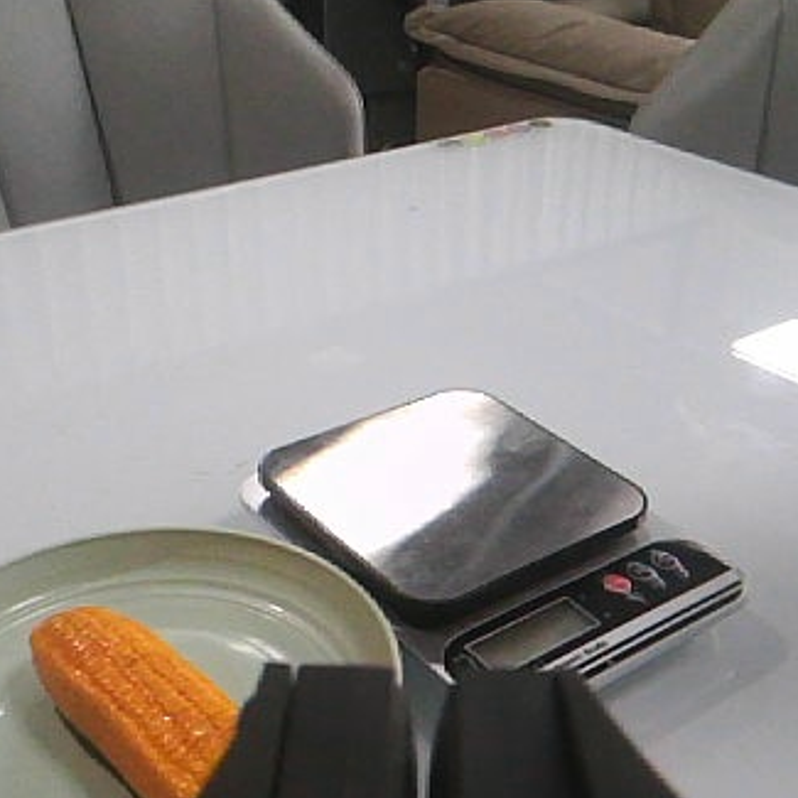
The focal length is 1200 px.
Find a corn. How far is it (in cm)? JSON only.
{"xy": [133, 696], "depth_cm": 41.5}
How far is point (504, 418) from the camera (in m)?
0.60
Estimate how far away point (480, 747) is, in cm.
9.9
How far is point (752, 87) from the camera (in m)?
1.15
